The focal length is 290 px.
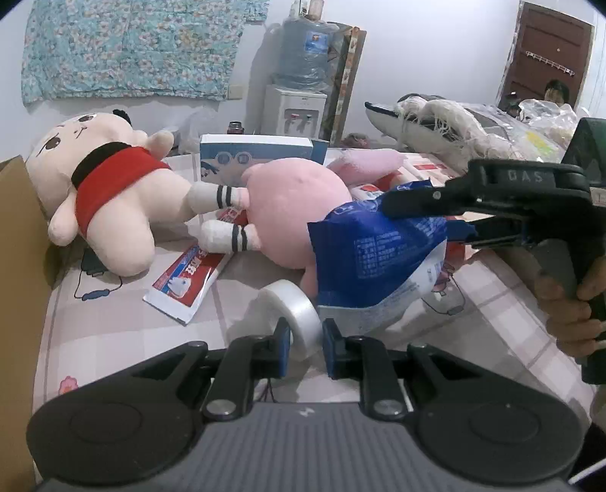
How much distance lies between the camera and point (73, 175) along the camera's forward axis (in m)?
0.173

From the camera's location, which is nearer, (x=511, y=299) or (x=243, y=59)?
(x=511, y=299)

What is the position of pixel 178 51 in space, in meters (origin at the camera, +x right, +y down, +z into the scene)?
(-0.638, -1.011, 1.109)

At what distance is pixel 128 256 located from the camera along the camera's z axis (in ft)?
0.611

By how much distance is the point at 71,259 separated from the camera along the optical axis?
0.204 m

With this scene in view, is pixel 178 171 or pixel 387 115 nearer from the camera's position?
pixel 178 171

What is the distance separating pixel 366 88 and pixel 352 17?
459 millimetres

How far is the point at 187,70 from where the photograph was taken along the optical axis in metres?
1.199

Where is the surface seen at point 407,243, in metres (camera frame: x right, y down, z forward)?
(0.054, -0.002, 0.142)

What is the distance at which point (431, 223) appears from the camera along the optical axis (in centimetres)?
14.7

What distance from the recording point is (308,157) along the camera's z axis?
0.886 feet

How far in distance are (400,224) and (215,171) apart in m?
0.183

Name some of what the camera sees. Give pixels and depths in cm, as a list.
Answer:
- blue tissue pack (379, 261): 14.0 cm
- pink plush (288, 212): 19.4 cm
- tape roll (296, 307): 13.0 cm
- bed (113, 334): 16.5 cm

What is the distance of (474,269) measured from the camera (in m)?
0.278

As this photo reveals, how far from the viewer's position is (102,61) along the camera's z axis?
0.965 meters

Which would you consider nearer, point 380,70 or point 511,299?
point 511,299

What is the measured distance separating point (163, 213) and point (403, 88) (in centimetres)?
183.5

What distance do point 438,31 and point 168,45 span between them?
1635mm
